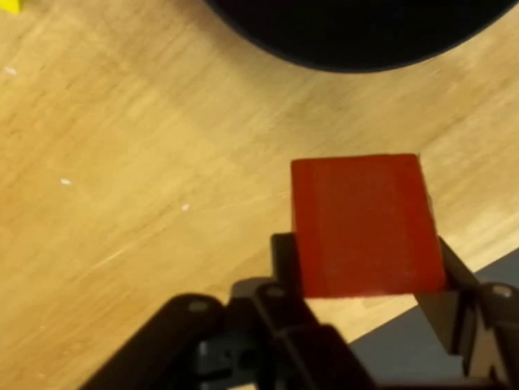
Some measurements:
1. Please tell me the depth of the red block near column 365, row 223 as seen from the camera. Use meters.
Roughly 0.142 meters.
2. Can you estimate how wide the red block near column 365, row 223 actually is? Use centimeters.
Somewhere near 4.0 centimeters.
